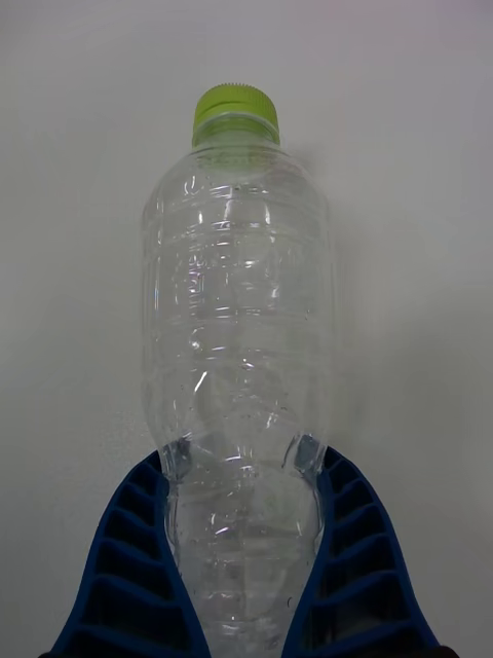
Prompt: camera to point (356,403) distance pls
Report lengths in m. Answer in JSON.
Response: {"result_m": 0.152}

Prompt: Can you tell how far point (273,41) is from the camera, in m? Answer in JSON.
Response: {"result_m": 0.212}

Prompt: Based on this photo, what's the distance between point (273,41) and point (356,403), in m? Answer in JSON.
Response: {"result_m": 0.193}

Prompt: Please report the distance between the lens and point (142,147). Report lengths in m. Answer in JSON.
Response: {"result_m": 0.199}

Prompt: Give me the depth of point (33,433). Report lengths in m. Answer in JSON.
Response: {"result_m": 0.161}

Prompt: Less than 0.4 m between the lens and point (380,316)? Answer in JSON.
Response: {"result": true}

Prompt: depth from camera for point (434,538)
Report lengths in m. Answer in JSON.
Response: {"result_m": 0.136}

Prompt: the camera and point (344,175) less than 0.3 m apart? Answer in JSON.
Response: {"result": true}

